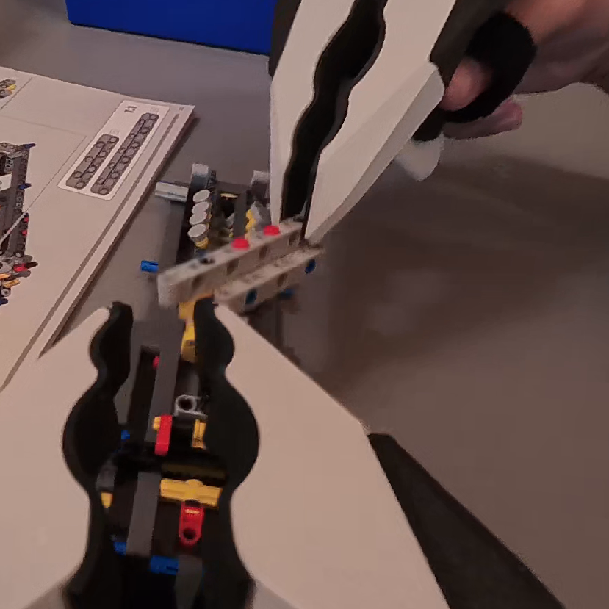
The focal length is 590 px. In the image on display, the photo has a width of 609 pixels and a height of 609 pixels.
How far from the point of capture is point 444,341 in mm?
291

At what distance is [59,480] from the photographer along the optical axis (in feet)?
0.255

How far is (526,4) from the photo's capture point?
0.255 meters

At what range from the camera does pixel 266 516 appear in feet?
0.259

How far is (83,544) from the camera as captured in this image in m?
0.068

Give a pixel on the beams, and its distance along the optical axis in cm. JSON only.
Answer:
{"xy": [235, 267], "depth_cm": 19.2}

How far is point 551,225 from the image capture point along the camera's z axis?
1.233 ft

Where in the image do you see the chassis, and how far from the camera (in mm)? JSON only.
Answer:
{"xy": [197, 209], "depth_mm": 258}

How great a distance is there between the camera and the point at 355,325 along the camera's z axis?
11.25 inches

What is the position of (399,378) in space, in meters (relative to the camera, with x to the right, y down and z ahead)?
(0.036, 0.035, 0.268)

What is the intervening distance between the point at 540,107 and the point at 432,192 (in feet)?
0.496

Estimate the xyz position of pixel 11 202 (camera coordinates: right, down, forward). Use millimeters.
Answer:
(-154, -52, 290)

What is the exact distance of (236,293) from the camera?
0.186 meters
